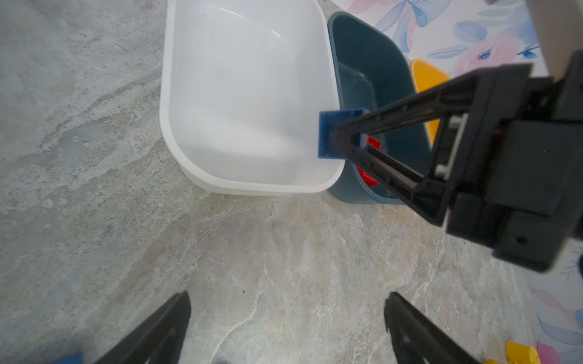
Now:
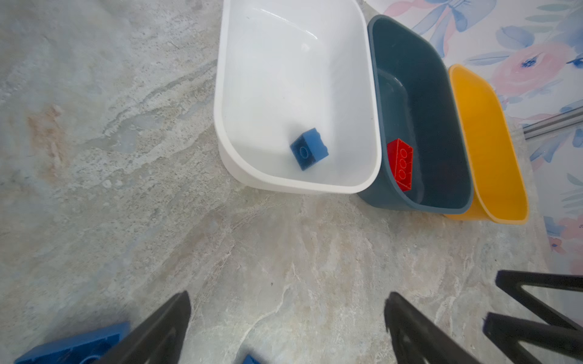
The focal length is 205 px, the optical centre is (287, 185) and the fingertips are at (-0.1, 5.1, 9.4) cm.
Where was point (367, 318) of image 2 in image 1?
[344, 314]
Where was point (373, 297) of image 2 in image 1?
[349, 292]
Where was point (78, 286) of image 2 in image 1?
[16, 320]
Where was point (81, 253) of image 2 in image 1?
[18, 284]
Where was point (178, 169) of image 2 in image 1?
[133, 181]
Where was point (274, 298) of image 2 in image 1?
[247, 305]
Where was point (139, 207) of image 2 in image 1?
[88, 226]
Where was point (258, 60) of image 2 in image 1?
[218, 60]
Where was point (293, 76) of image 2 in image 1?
[256, 75]
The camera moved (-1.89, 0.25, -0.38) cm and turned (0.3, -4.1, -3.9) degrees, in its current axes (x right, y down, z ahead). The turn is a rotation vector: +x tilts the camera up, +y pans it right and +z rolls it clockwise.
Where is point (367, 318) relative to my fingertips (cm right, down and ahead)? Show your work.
In image 1: (344, 314)
Lens distortion: small
Corrected for the turn = (344, 314) rotated by (-0.3, 4.1, 3.9) degrees = (351, 322)
Shift in x = 351 - 367 = -16 px
Pixels from centre = 351 - 287 = 64 px
Depth = (focal length * move right - pixels from centre * move ahead) / shift = (205 * (-1.89) - 64 * (-0.38)) / (-16) = (-387.45 - (-24.32)) / (-16) = -363.13 / (-16) = 22.7 cm
Right of the camera ~ 8.9 cm
Down from the camera ~ 13.8 cm
From the fingertips = (right, down, depth) - fingertips = (8.9, 13.8, 22.7) - (-0.1, 5.1, 9.4) = (9.0, 8.7, 13.3) cm
Between the fingers? no
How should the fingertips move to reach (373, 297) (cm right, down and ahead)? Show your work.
In image 1: (349, 292)
Lens distortion: small
Corrected for the turn = (349, 292) rotated by (-0.3, 4.1, 3.9) degrees = (358, 300)
Shift in x = 358 - 373 = -15 px
Pixels from centre = 358 - 287 = 71 px
Depth = (focal length * move right - pixels from centre * move ahead) / shift = (205 * (-1.89) - 71 * (-0.38)) / (-15) = (-387.45 - (-26.98)) / (-15) = -360.47 / (-15) = 24.0 cm
Right of the camera ~ 10.1 cm
Down from the camera ~ 12.2 cm
From the fingertips = (right, down, depth) - fingertips = (10.1, 12.2, 24.0) - (-0.1, 5.1, 9.4) = (10.2, 7.1, 14.6) cm
Between the fingers? no
